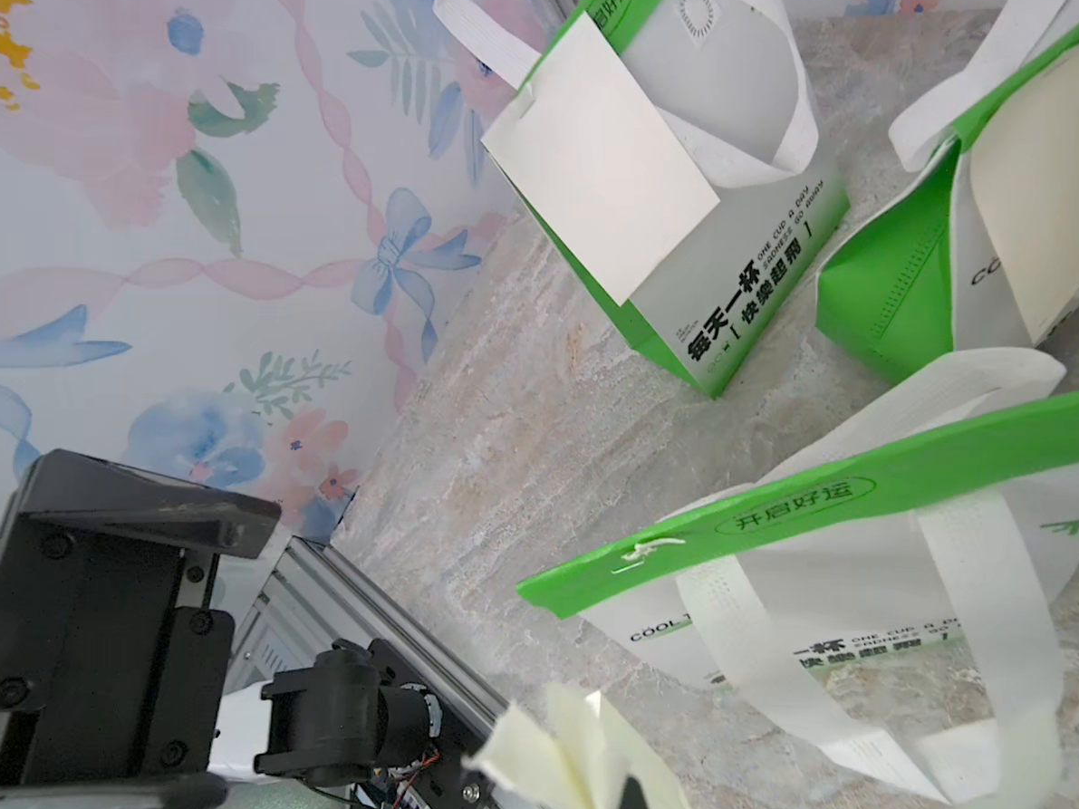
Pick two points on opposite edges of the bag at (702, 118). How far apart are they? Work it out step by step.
Physical size: about 19.4 cm
Edge pixels: (515, 188), (806, 80)
Size in the image = sqrt((806 - 515)^2 + (188 - 80)^2) = 310 px
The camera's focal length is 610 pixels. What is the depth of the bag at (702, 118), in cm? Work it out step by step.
Depth = focal length * physical size / size in the image = 610 * 19.4 / 310 = 38.2 cm
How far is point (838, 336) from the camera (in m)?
0.461
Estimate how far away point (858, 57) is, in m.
0.596
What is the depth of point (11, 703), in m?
0.169
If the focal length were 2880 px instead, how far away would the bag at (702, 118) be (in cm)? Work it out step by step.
Depth = focal length * physical size / size in the image = 2880 * 19.4 / 310 = 180.2 cm
